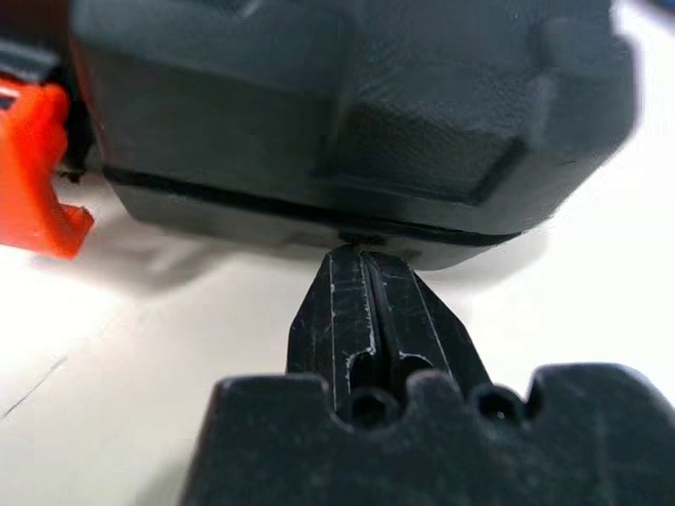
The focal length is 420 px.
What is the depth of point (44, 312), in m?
0.100
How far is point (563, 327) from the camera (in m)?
0.130
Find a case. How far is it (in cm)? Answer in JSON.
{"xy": [348, 105], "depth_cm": 6.2}
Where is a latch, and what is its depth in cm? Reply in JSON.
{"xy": [37, 169], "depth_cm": 7.0}
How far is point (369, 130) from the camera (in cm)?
6.7
